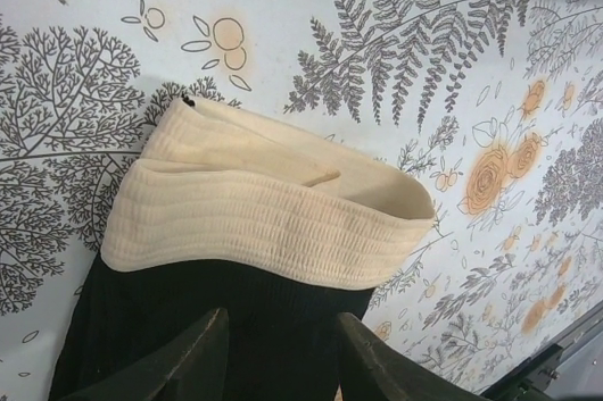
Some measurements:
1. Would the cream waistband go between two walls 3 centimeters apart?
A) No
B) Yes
A) No
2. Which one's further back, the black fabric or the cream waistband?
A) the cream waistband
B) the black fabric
B) the black fabric
